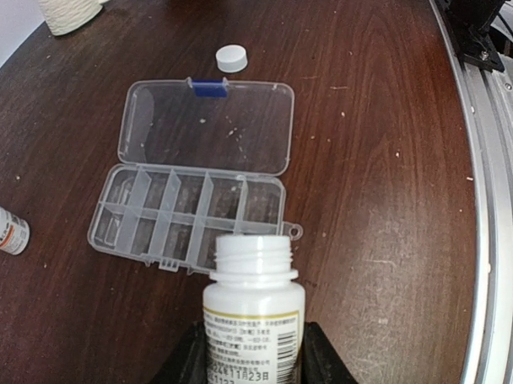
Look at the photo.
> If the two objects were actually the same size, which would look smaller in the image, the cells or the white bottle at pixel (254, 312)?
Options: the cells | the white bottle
the cells
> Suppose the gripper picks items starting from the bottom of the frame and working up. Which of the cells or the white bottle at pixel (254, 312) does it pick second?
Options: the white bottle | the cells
the cells
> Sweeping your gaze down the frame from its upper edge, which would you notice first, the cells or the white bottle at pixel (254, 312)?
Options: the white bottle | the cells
the cells
